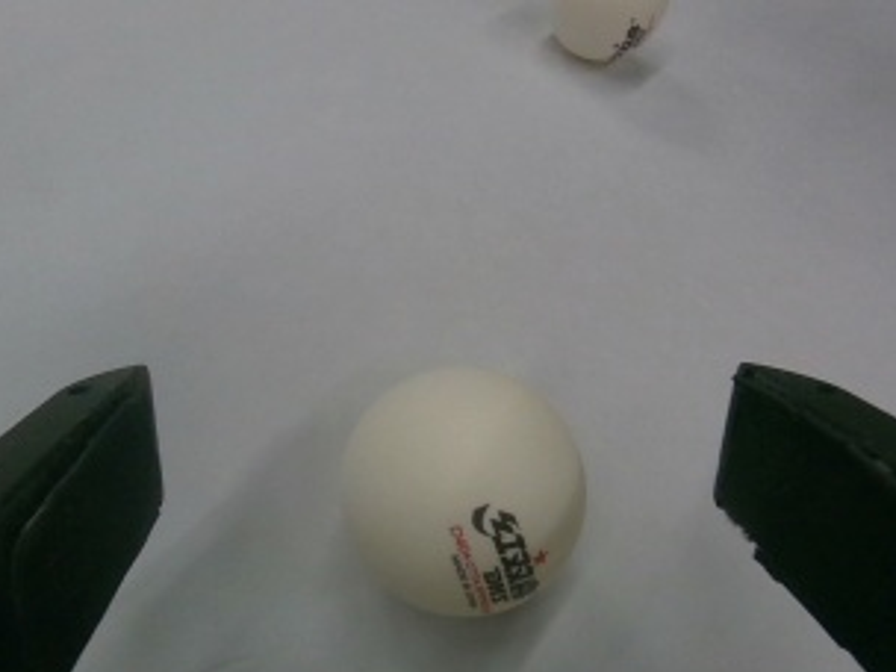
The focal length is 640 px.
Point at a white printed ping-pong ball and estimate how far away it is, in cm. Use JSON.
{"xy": [461, 464], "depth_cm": 9.1}
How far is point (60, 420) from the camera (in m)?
0.07
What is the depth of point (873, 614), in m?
0.07
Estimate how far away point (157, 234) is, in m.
0.16
